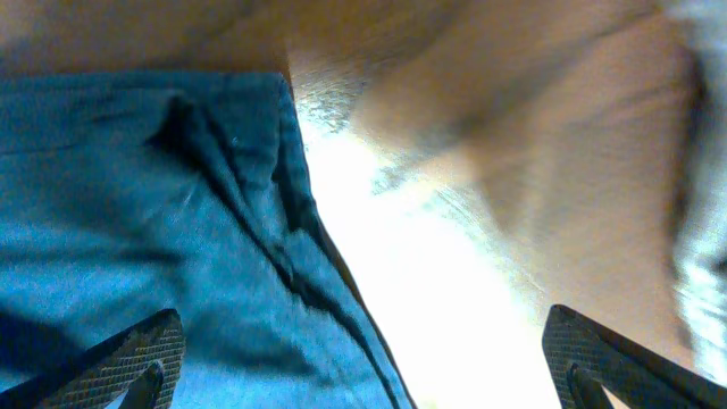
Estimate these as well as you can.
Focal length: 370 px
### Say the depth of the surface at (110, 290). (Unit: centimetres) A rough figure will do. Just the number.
11

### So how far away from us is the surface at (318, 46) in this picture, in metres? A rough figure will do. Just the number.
0.08

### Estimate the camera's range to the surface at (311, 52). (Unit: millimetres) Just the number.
84

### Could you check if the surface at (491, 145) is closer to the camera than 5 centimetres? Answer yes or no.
No

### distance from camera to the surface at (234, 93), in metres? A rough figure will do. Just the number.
0.09

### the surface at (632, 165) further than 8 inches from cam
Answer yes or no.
No

